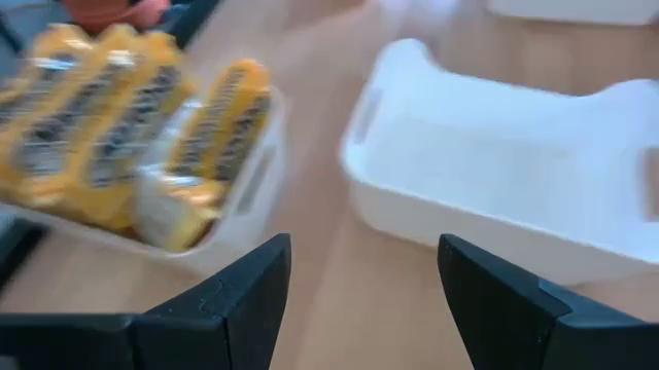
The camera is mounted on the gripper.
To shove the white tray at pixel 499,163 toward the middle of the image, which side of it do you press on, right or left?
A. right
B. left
A

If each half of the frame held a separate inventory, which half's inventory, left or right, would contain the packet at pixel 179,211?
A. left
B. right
A

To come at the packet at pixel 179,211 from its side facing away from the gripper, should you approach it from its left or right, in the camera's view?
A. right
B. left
B

